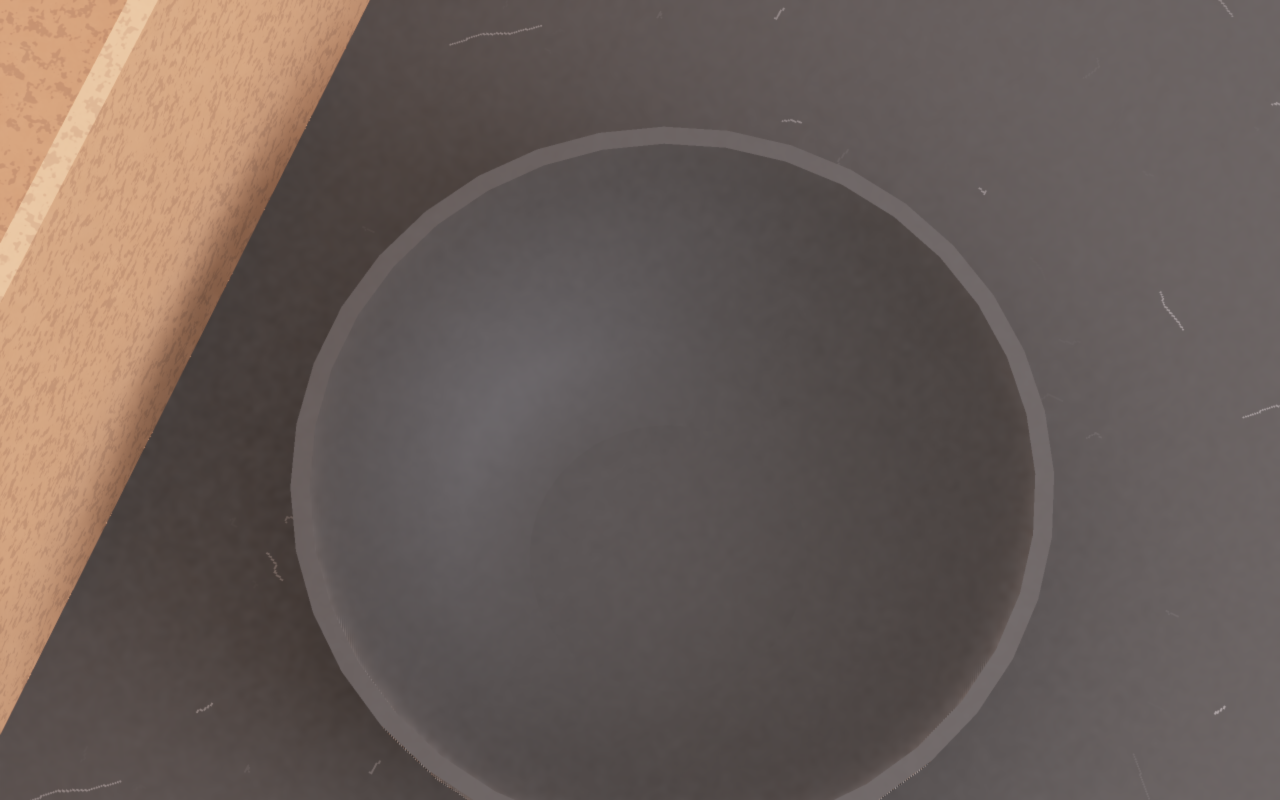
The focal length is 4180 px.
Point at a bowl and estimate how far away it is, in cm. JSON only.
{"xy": [672, 479], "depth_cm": 70.7}
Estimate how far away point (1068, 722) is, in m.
0.698
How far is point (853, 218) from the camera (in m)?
0.686
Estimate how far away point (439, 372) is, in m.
0.698
